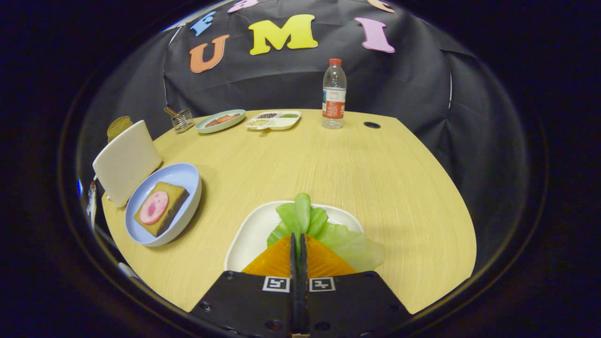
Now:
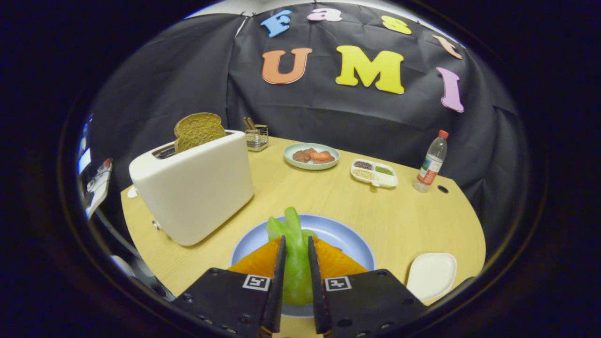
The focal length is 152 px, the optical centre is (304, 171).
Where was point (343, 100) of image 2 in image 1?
[260, 67]
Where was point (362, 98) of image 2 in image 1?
[277, 61]
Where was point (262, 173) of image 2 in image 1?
[180, 147]
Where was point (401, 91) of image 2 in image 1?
[314, 44]
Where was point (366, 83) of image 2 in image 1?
[278, 47]
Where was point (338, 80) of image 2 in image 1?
[252, 51]
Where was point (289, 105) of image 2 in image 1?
[214, 85]
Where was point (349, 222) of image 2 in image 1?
[215, 167]
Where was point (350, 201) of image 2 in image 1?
[230, 150]
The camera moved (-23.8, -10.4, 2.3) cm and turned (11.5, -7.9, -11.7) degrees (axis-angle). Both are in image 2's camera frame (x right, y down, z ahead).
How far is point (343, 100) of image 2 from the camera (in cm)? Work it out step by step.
Same point in image 1: (260, 67)
Lens distortion: too large to triangulate
Depth ≈ 68.3 cm
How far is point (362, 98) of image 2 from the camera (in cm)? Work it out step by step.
Same point in image 1: (277, 61)
Lens distortion: too large to triangulate
Depth ≈ 64.3 cm
